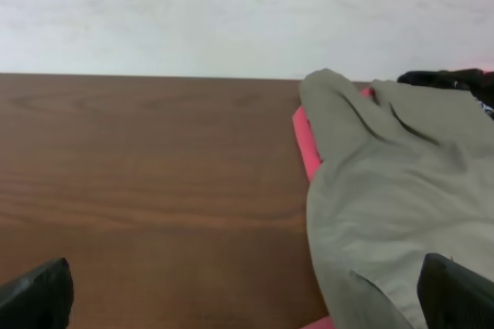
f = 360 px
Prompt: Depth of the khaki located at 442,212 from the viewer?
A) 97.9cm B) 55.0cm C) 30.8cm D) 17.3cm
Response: C) 30.8cm

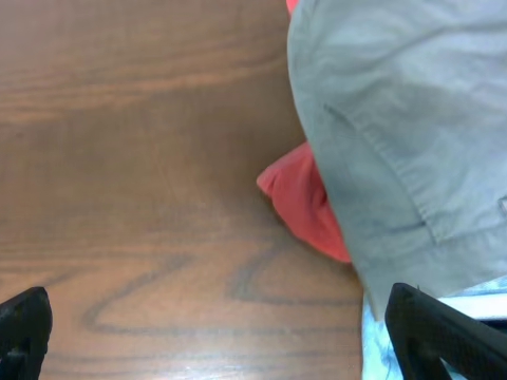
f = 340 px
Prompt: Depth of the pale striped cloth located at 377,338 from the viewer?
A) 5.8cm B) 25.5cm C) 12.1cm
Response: B) 25.5cm

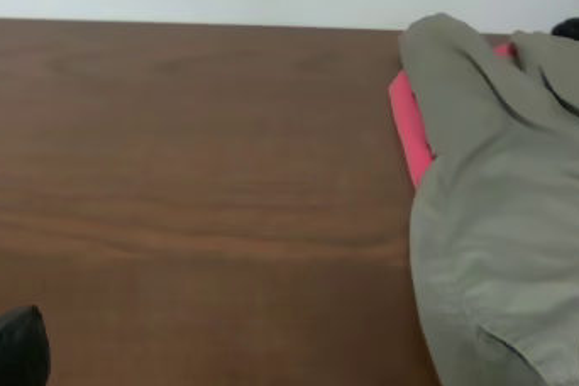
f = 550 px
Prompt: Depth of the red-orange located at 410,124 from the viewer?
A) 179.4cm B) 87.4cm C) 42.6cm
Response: C) 42.6cm

